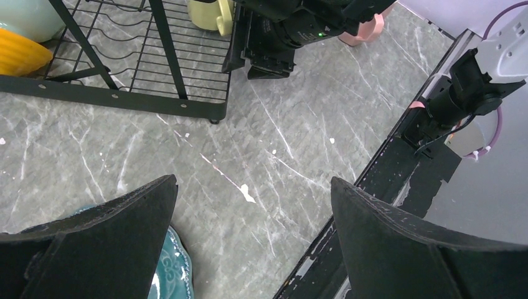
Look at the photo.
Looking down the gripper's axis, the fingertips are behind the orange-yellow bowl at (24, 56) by 24.2cm.
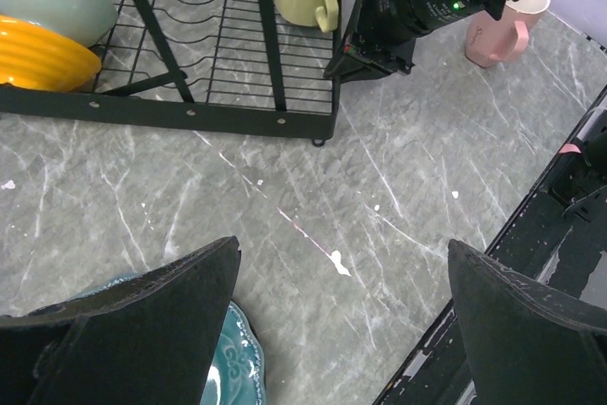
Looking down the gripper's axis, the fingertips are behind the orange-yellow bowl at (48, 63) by 24.6cm.
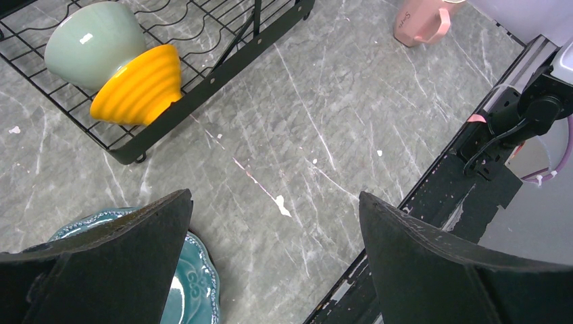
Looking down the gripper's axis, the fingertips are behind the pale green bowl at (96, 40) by 21.6cm.
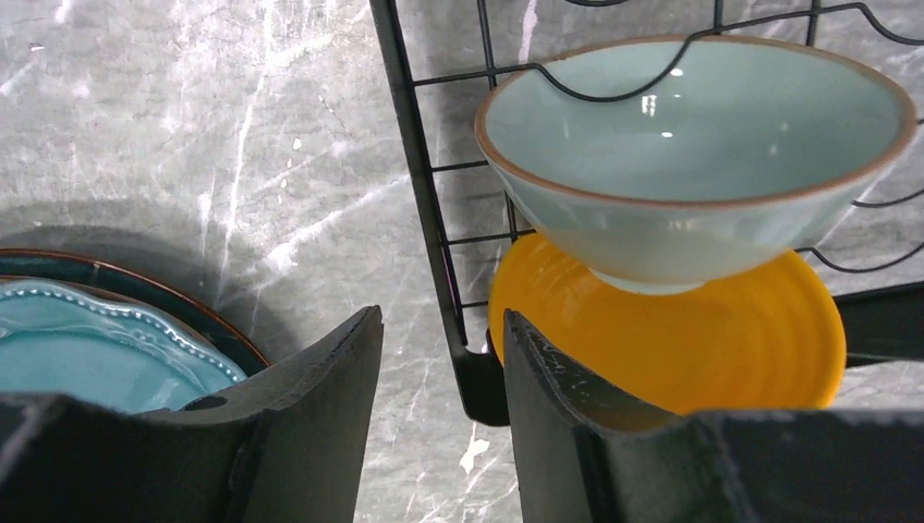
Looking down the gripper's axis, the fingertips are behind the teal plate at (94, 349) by 2.9cm.
